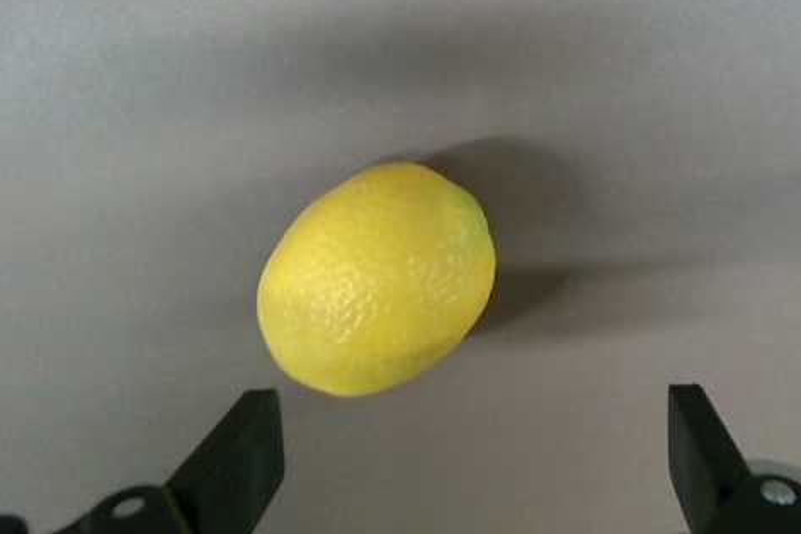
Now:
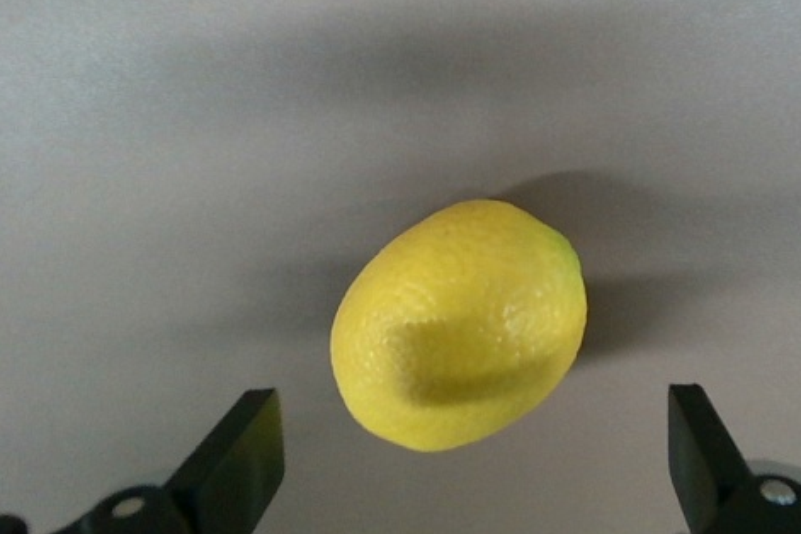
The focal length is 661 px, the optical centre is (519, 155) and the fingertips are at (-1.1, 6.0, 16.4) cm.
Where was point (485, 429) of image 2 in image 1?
[398, 373]
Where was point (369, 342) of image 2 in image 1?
[287, 292]
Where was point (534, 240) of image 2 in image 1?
[442, 198]
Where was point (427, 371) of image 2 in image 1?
[339, 317]
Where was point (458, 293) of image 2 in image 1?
[365, 244]
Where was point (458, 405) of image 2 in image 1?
[368, 349]
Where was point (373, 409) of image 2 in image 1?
[293, 355]
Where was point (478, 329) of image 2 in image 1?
[384, 277]
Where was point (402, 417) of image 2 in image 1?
[318, 361]
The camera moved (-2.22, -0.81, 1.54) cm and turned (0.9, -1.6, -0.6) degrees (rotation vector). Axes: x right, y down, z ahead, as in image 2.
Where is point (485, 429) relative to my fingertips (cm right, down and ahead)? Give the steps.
Same point in image 1: (398, 373)
Lens distortion: small
Corrected for the turn = (398, 373) rotated by (-0.9, 1.6, 0.6) degrees = (414, 382)
Disparity in x = 414 - 485 = -71 px
Pixels from centre = 414 - 519 = -105 px
Depth = (focal length · move right - pixels from centre · move ahead) / disparity = (661 · (-2.22) - (-105) · 1.54) / (-71) = (-1467.42 - (-161.7)) / (-71) = -1305.72 / (-71) = 18.4 cm
Right of the camera = (x - centre x) · depth / focal length = (485 - 519) · 18.4 / 661 = -0.9 cm
Down from the camera = (y - centre y) · depth / focal length = (429 - 155) · 18.4 / 661 = 7.6 cm
Offset = (right, down, depth) - fingertips = (-0.9, 7.6, 18.4) - (-1.1, 6.0, 16.4) = (0.2, 1.6, 2.0) cm
Between the fingers? no
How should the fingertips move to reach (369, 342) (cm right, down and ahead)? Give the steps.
Same point in image 1: (287, 292)
Lens distortion: small
Corrected for the turn = (287, 292) rotated by (-0.9, 1.6, 0.6) degrees = (305, 299)
Disparity in x = 305 - 369 = -64 px
Pixels from centre = 305 - 519 = -214 px
Depth = (focal length · move right - pixels from centre · move ahead) / disparity = (661 · (-2.22) - (-214) · 1.54) / (-64) = (-1467.42 - (-329.56)) / (-64) = -1137.86 / (-64) = 17.8 cm
Right of the camera = (x - centre x) · depth / focal length = (369 - 519) · 17.8 / 661 = -4.0 cm
Down from the camera = (y - centre y) · depth / focal length = (342 - 155) · 17.8 / 661 = 5.0 cm
Offset = (right, down, depth) - fingertips = (-4.0, 5.0, 17.8) - (-1.1, 6.0, 16.4) = (-2.9, -1.0, 1.4) cm
Between the fingers? no
